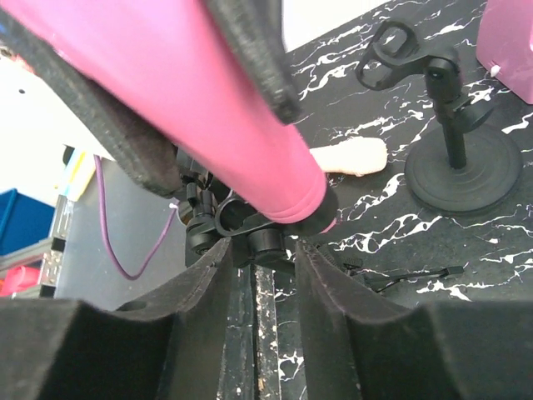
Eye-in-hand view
Suppose a robot must pull the round-base stand at pixel (454, 179), not push it, so it ends up further off-centre in the image. Which side of the round-base stand at pixel (454, 179) should the gripper hold, right or left? -> Right
In a list sorted by decreasing x-coordinate, would an object exactly at the image centre come after or before the round-base stand at pixel (454, 179)? -> After
Which way should the camera turn, right or left, for the beige microphone at pixel (350, 156) to leave the frame before whatever is at the centre of the current view does? -> Left
